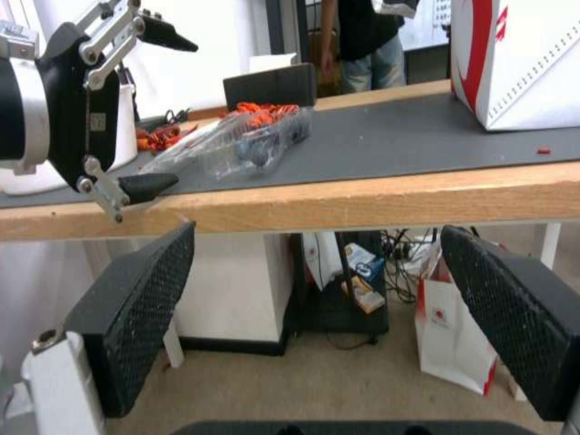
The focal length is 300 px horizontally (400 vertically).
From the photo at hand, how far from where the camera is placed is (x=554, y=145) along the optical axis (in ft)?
0.838

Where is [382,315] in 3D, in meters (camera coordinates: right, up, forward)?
(0.369, -0.298, 1.186)

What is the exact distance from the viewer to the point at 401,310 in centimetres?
129.1

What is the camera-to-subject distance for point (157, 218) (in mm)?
294

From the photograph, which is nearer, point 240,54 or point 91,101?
point 91,101

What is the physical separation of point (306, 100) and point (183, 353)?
1005mm

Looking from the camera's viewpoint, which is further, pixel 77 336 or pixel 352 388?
pixel 352 388

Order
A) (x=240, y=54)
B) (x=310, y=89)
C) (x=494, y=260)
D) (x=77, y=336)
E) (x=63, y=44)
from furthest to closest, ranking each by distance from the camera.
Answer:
(x=240, y=54), (x=310, y=89), (x=63, y=44), (x=494, y=260), (x=77, y=336)

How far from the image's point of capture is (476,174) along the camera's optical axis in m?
0.236

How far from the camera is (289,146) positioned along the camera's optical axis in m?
0.394

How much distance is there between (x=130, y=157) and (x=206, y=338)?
35.80 inches

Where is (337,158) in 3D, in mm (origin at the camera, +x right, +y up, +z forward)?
(52, 48, 324)

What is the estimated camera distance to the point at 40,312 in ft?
3.232

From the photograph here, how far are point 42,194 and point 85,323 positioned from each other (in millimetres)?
447

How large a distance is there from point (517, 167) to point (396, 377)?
947 millimetres

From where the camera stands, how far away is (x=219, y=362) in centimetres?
122.2

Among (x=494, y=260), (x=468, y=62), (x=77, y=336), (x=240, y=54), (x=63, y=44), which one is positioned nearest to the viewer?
(x=77, y=336)

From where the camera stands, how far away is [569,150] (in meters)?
0.240

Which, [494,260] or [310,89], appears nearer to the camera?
[494,260]

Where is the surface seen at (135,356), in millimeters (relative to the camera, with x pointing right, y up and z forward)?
(-41, -28, 78)

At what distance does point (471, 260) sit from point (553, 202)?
167mm

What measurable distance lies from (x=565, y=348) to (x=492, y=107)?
298mm

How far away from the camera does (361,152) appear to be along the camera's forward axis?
33.1 centimetres
